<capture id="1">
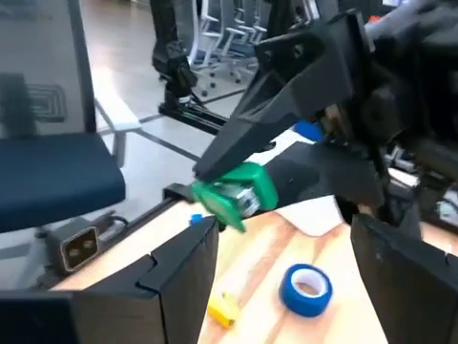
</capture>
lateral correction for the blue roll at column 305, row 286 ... Right.
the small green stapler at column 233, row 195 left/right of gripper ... Left.
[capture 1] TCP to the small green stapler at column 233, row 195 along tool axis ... 1.5 centimeters.
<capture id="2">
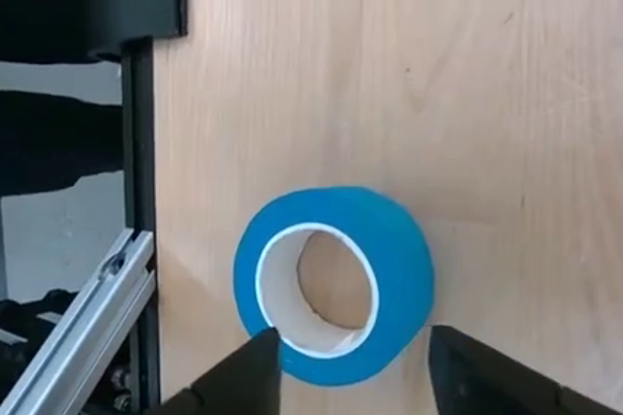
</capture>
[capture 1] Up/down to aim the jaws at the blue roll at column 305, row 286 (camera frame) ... Down.
